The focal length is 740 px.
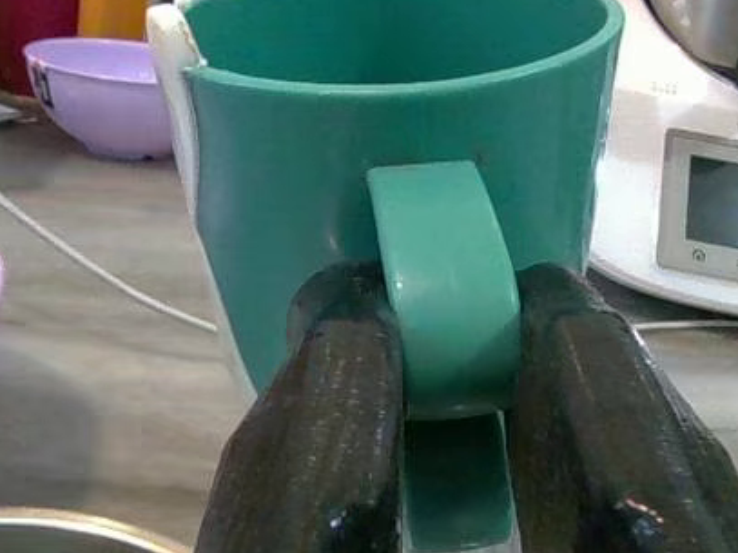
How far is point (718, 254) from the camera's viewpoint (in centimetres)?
40.2

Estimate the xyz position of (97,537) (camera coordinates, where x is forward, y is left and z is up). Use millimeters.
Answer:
(177, 65, -62)

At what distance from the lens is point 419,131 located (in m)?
0.093

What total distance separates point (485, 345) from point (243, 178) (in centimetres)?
4.8

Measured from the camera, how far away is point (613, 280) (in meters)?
0.407

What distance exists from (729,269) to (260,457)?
39.5cm

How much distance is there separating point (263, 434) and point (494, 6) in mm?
121

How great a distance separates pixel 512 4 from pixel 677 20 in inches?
14.33

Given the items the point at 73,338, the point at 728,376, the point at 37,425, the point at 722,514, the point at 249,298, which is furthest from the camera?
the point at 728,376

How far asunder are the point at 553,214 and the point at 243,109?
49 millimetres

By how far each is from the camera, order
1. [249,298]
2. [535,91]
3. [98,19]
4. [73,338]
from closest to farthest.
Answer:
[535,91] → [249,298] → [73,338] → [98,19]

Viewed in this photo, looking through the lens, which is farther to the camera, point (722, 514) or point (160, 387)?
point (160, 387)

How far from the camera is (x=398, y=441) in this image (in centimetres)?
6.4

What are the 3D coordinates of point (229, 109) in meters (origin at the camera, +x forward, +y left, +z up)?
(0.102, 0.019, 0.023)

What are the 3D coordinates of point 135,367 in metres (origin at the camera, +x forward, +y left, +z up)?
(0.299, 0.095, -0.037)

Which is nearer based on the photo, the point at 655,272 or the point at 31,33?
the point at 655,272

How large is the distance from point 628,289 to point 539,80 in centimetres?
37.1

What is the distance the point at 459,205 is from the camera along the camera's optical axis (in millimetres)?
88

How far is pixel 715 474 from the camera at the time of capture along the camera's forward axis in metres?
0.063

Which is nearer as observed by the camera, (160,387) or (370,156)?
(370,156)

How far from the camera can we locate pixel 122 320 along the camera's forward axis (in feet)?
1.075

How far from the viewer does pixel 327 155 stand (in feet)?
0.319

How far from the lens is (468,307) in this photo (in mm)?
80
